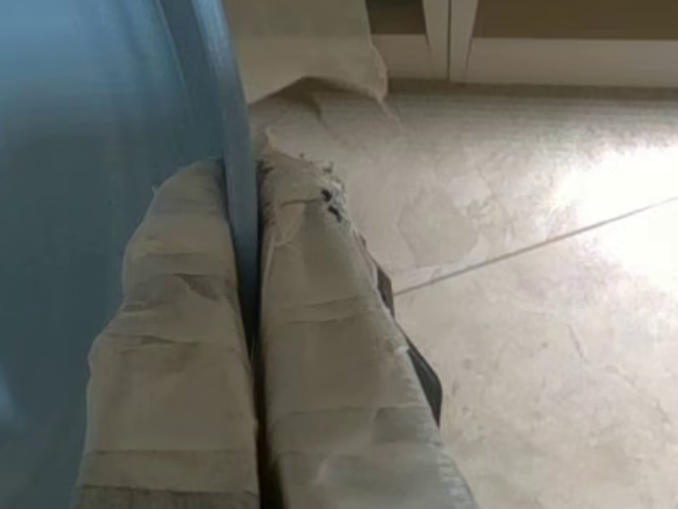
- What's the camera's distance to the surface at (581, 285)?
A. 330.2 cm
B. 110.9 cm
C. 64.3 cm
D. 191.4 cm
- B
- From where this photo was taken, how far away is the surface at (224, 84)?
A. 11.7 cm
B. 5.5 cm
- A
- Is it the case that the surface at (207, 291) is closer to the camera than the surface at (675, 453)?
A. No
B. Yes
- B
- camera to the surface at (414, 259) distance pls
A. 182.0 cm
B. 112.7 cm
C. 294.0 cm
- B
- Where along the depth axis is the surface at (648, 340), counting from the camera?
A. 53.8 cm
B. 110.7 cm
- B
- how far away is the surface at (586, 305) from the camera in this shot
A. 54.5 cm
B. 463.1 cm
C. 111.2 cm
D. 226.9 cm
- C
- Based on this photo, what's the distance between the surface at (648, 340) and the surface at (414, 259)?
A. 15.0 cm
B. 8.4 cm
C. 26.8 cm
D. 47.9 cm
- C
